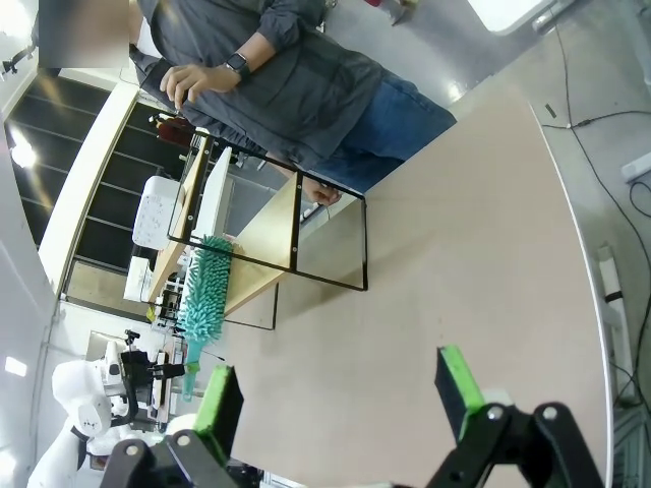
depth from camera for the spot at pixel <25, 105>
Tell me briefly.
4.421 m from the camera.
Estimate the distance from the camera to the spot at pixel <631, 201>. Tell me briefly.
Looks like 0.939 m.
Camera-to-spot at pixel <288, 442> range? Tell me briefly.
0.754 m from the camera.
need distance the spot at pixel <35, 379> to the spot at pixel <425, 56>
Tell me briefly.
About 6.272 m, straight-line.
